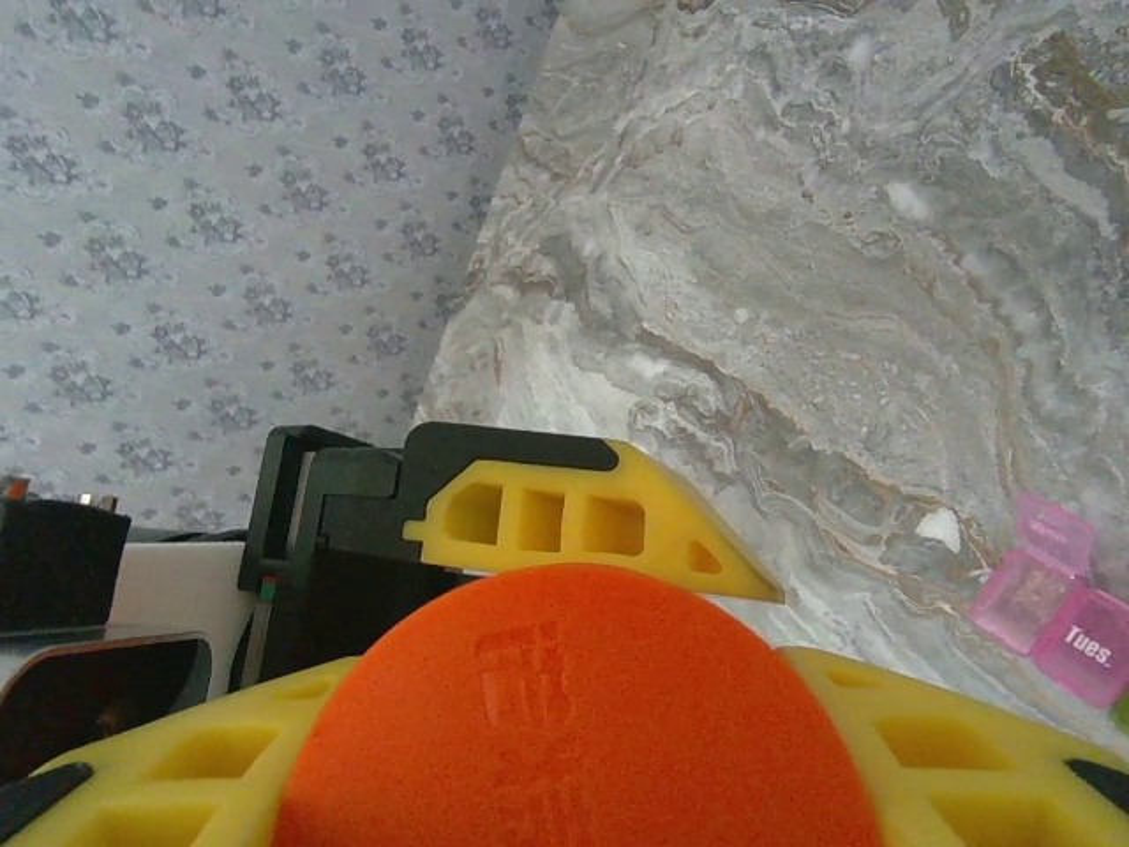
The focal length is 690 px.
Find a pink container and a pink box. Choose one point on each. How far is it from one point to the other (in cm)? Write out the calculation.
Pink container: at (1052, 533), depth: about 27.3 cm
Pink box: at (1025, 592), depth: about 28.1 cm
Difference across the image: about 2.6 cm
Depth difference = 28.1 - 27.3 = 0.8 cm
Distance = sqrt(difference across the image^2 + depth difference^2) = sqrt(2.6^2 + 0.8^2) = 2.7 cm
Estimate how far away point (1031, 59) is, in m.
0.34
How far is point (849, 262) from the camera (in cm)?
39.6
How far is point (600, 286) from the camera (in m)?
0.56
